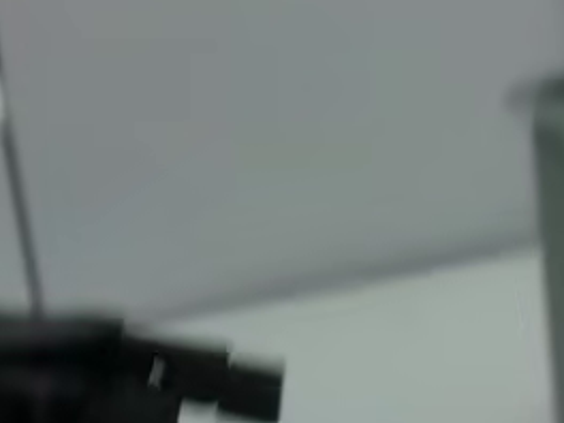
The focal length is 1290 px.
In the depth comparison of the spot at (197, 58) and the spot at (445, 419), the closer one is the spot at (445, 419).
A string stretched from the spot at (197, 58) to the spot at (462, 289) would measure 21.7 cm.
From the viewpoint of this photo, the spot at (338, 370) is 70.2 cm away.
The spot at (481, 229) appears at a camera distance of 86.5 cm.
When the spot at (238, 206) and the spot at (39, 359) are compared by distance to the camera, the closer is the spot at (39, 359).
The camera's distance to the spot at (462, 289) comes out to 80.8 cm.
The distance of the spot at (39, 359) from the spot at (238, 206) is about 42.5 cm.
